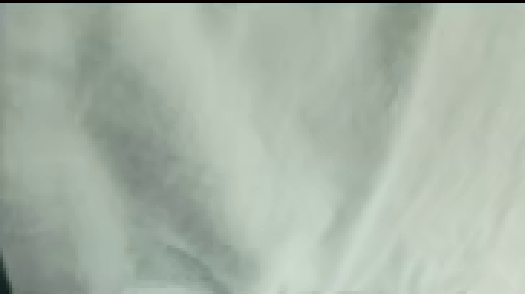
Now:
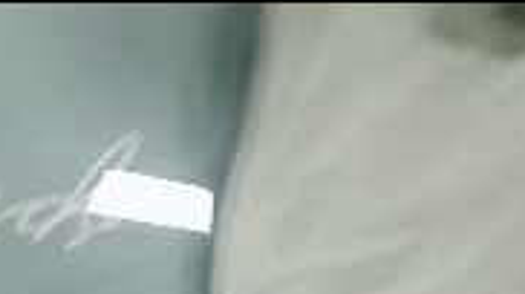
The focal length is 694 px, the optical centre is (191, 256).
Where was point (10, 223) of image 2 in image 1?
out of view
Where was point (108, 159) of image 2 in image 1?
out of view
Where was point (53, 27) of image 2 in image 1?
out of view
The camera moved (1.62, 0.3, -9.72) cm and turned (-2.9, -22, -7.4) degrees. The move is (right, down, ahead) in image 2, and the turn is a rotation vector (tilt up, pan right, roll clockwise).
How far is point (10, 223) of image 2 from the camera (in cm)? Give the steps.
In image 1: out of view, so can't triangulate
Estimated depth ≈ 22.0 cm
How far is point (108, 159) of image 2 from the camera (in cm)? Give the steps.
In image 1: out of view, so can't triangulate
Estimated depth ≈ 21.4 cm
